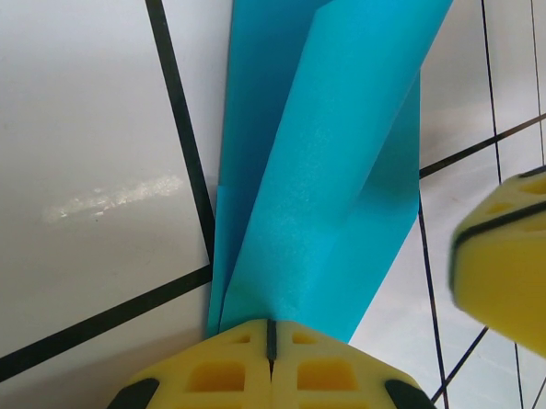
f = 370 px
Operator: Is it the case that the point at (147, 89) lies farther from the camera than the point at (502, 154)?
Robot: No
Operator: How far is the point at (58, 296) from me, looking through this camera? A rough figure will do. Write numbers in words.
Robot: Seven centimetres
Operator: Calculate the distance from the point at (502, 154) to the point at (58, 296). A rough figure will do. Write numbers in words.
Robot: Twenty-four centimetres
